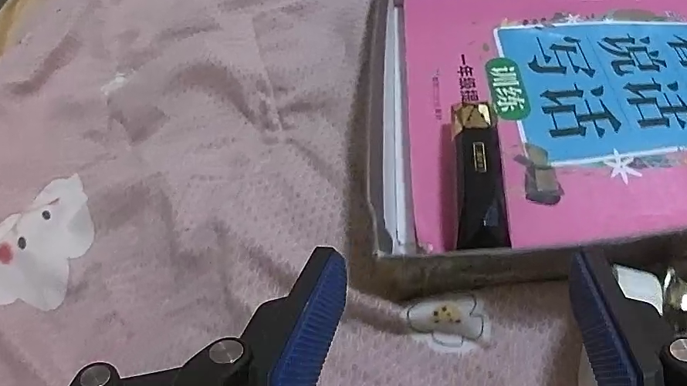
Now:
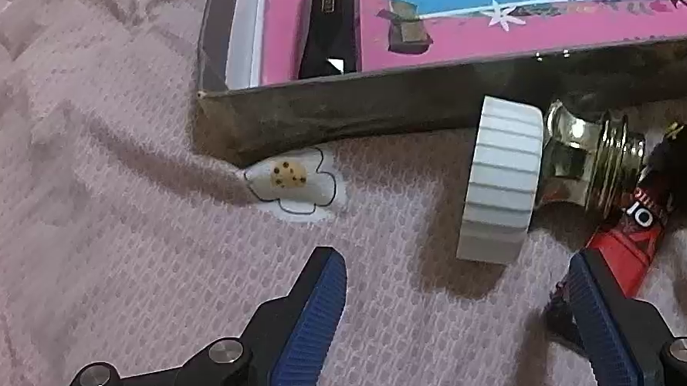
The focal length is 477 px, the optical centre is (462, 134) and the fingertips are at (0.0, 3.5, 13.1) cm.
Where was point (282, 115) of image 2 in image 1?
[445, 272]
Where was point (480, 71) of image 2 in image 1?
[612, 246]
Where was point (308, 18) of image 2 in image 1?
[460, 171]
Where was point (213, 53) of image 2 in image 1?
[378, 205]
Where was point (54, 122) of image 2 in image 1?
[204, 236]
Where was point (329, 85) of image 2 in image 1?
[491, 256]
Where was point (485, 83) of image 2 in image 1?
[614, 254]
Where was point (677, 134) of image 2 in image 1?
out of view
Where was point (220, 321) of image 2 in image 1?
out of view
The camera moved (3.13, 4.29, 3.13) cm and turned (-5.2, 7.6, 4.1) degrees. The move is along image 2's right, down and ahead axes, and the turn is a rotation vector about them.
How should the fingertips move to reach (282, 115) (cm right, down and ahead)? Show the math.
Match in image 1: (445, 272)
Lens distortion: small
Without the rotation = (445, 272) rotated by (5.2, -7.6, -4.1) degrees = (390, 231)
Shift in y = 231 - 115 = 116 px
Pixels from centre = 231 - 134 = 97 px
Depth = (focal length * move down - pixels from centre * move ahead) / shift = (477 * 4.29 - 97 * 3.13) / 116 = (2046.33 - 303.61) / 116 = 1742.72 / 116 = 15.0 cm
Right of the camera ≈ -6.0 cm
Down from the camera ≈ -0.6 cm
Offset = (right, down, depth) - fingertips = (-6.0, -0.6, 15.0) - (0.0, 3.5, 13.1) = (-6.0, -4.1, 1.9) cm
If I closed now, would that point be between the fingertips? no
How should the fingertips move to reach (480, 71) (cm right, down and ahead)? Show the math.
Match in image 1: (612, 246)
Lens distortion: small
Without the rotation = (612, 246) rotated by (5.2, -7.6, -4.1) degrees = (549, 190)
Shift in y = 190 - 71 = 119 px
Pixels from centre = 190 - 134 = 56 px
Depth = (focal length * move down - pixels from centre * move ahead) / shift = (477 * 4.29 - 56 * 3.13) / 119 = (2046.33 - 175.28) / 119 = 1871.05 / 119 = 15.7 cm
Right of the camera = (x - centre x) * depth / focal length = (480 - 462) * 15.7 / 477 = 0.6 cm
Down from the camera = (y - centre y) * depth / focal length = (71 - 134) * 15.7 / 477 = -2.1 cm
Offset = (right, down, depth) - fingertips = (0.6, -2.1, 15.7) - (0.0, 3.5, 13.1) = (0.6, -5.6, 2.6) cm
If I closed now, would that point be between the fingertips? no
